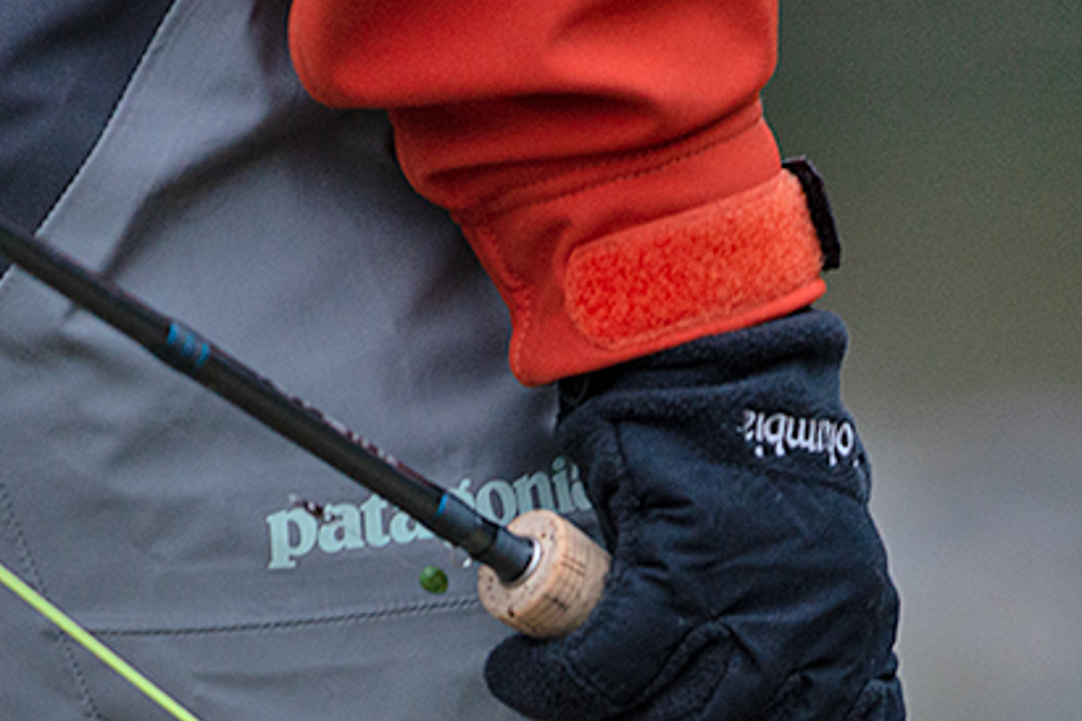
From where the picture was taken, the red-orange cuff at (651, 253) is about 739mm away.
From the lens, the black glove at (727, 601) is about 750mm away.
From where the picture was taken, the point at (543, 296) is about 753mm away.
